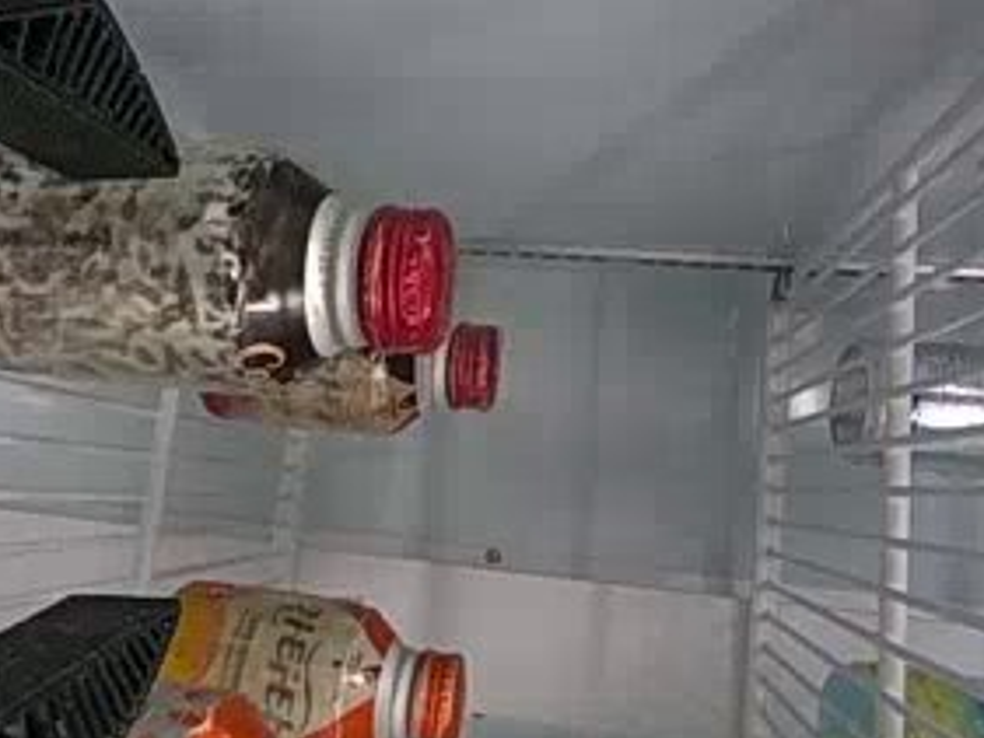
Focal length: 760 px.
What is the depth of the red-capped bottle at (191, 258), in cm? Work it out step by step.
Real size: about 5.9 cm
Edges: (186, 384), (196, 146)
Size in the image = sqrt((196 - 186)^2 + (384 - 146)^2) = 238 px
Distance = focal length * real size / size in the image = 760 * 5.9 / 238 = 18.8 cm
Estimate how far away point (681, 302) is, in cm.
46.6
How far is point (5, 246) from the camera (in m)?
0.182
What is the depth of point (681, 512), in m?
0.454
